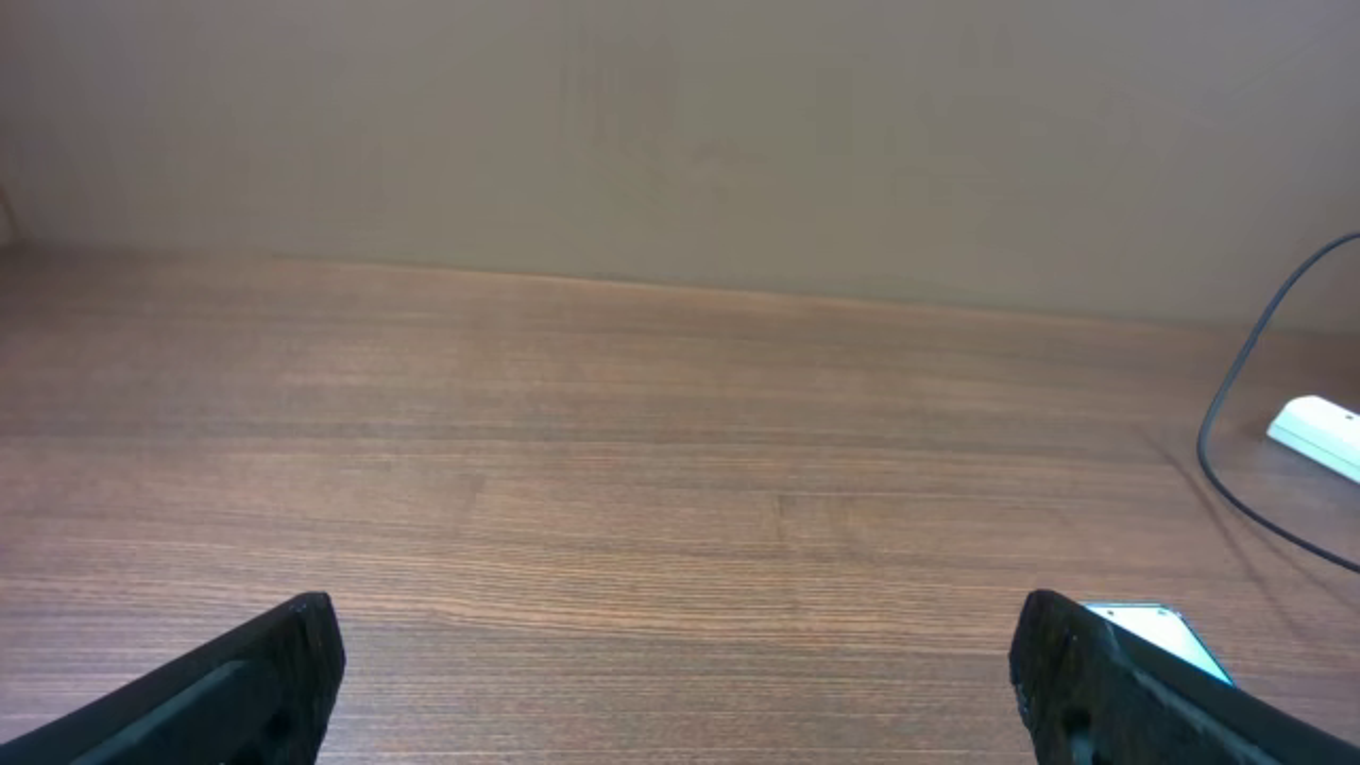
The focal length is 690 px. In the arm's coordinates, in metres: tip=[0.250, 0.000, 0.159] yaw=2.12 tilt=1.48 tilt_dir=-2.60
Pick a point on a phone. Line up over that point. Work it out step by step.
Phone: at (1150, 619)
Where the gripper would land: below the image
Error right in the image ≈ 0.246 m
Error up in the image ≈ 0.160 m
Image right, in the arm's axes = (cos(yaw), sin(yaw)) = (cos(2.12), sin(2.12)) = (-0.522, 0.853)
Image up, in the arm's axes = (-sin(yaw), cos(yaw)) = (-0.853, -0.522)
Move = error right × image right + error up × image up = 0.246 × (-0.522, 0.853) + 0.160 × (-0.853, -0.522) = (-0.265, 0.126) m
New position = tip + move = (0.250, 0.000) + (-0.265, 0.126) = (-0.015, 0.126) m
Distance to move = √((-0.265)² + 0.126²) = 0.293 m
Lined up to begin with (within 0.02 m)? 0.293 ≥ 0.02, so no
